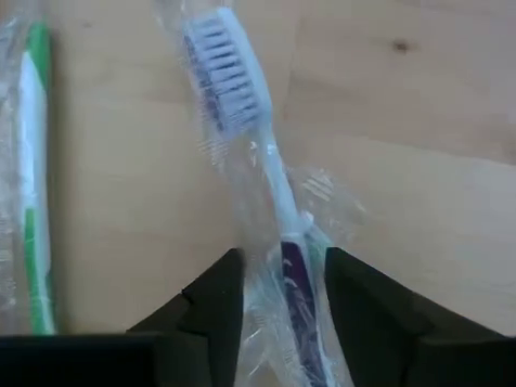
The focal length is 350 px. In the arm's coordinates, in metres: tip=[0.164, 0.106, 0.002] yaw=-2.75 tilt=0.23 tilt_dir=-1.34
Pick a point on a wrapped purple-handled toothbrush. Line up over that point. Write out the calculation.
Wrapped purple-handled toothbrush: pixel (273, 206)
Spot straight below the gripper: (282, 258)
Offset right in the picture: about -0.002 m
Offset up in the picture: about 0.016 m
Picture right, in the arm's axes = (cos(yaw), sin(yaw)) = (cos(-2.75), sin(-2.75)) = (-0.924, -0.382)
Picture up, in the arm's axes = (-sin(yaw), cos(yaw)) = (0.382, -0.924)
Move = offset right * picture right + offset up * picture up = -0.002 * (-0.924, -0.382) + 0.016 * (0.382, -0.924) = (0.008, -0.014) m
Goal = tip + move = (0.164, 0.106) + (0.008, -0.014) = (0.172, 0.092) m
Distance to move = sqrt(0.008^2 + (-0.014)^2) = 0.016 m
Lined up before moving (within 0.02 m)? 0.016 < 0.02, so yes
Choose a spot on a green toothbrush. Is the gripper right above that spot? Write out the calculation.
Green toothbrush: pixel (34, 185)
Spot straight below the gripper: (282, 258)
Offset right in the picture: about -0.079 m
Offset up in the picture: about 0.023 m
Picture right, in the arm's axes = (cos(yaw), sin(yaw)) = (cos(-2.75), sin(-2.75)) = (-0.924, -0.382)
Picture up, in the arm's axes = (-sin(yaw), cos(yaw)) = (0.382, -0.924)
Move = offset right * picture right + offset up * picture up = -0.079 * (-0.924, -0.382) + 0.023 * (0.382, -0.924) = (0.082, 0.009) m
Goal = tip + move = (0.164, 0.106) + (0.082, 0.009) = (0.246, 0.115) m
Distance to move = sqrt(0.082^2 + 0.009^2) = 0.082 m
Lined up (within 0.02 m)? 0.082 >= 0.02, so no
